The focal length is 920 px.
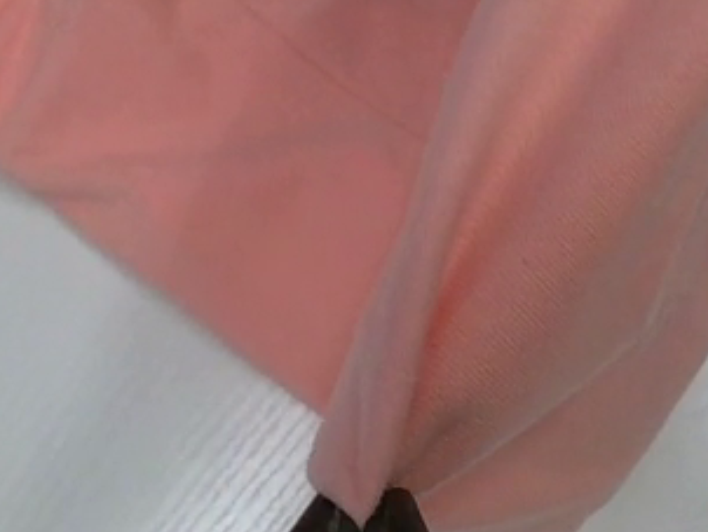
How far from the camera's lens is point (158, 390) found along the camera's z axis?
1.010 ft

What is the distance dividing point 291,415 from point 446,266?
0.17 m

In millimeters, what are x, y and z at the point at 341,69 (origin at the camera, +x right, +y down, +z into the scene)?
(-4, -62, 303)

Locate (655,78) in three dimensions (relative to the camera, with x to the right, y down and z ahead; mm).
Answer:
(47, -29, 145)

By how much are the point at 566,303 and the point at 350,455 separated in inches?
1.63

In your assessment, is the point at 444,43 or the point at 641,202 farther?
the point at 444,43

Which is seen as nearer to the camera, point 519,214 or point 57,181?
point 519,214

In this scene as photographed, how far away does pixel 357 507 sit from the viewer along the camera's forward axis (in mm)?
125

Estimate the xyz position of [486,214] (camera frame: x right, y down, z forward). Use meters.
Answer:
(0.021, -0.008, 0.144)

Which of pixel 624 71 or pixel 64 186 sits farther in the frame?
pixel 64 186

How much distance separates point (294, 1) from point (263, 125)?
4.1 centimetres

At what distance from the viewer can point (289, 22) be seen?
1.009 feet

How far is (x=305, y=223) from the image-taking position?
0.981 ft

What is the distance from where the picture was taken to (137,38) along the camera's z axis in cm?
31.0

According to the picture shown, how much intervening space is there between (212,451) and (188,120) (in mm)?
108

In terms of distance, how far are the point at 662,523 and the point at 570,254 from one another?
0.19 meters

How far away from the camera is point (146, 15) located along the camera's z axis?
310mm

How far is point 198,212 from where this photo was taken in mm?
305

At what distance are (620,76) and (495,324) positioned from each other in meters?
0.04

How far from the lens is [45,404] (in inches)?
12.17

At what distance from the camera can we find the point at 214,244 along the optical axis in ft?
1.00
